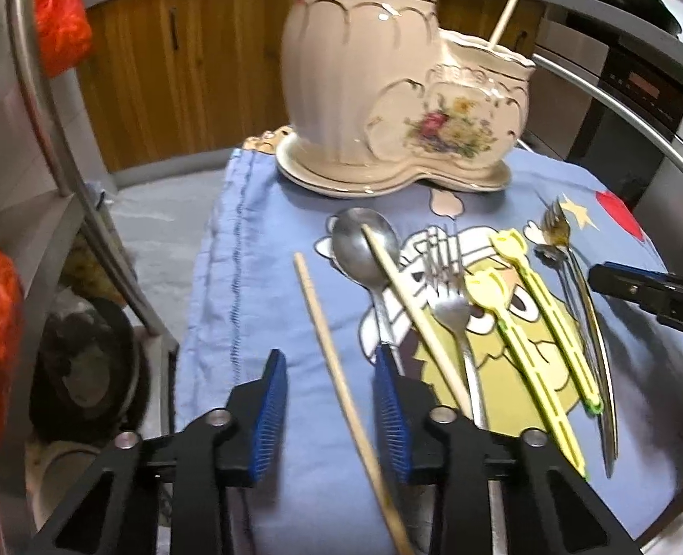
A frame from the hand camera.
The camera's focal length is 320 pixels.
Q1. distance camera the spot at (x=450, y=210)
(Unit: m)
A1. It's about 0.217 m away.

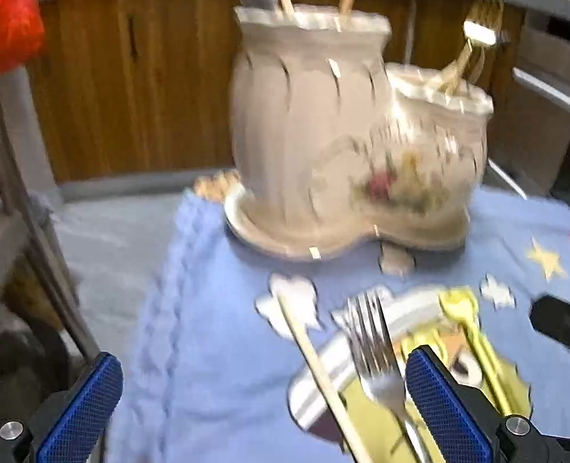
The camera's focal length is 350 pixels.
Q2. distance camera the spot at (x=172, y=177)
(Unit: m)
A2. It's about 1.168 m away.

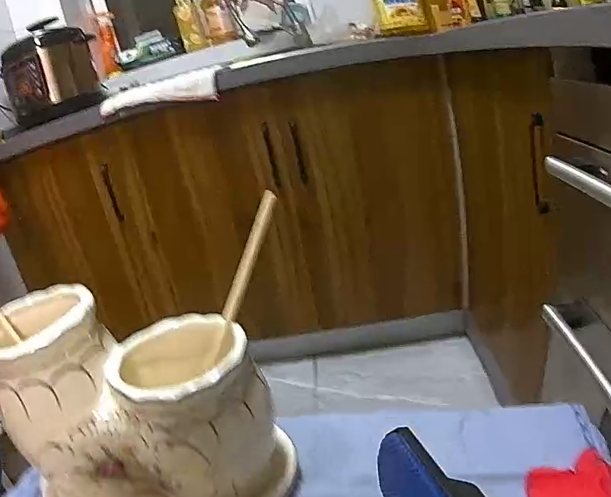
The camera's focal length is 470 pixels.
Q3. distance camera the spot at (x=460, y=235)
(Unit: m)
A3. It's about 1.159 m away.

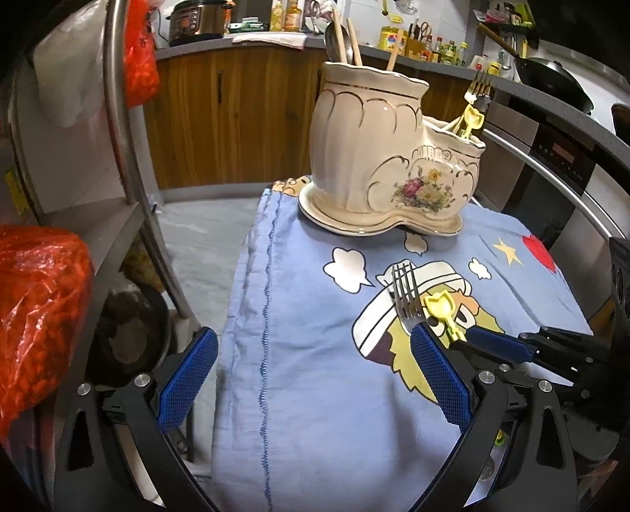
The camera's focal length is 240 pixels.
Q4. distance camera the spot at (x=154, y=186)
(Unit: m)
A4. It's about 0.968 m away.

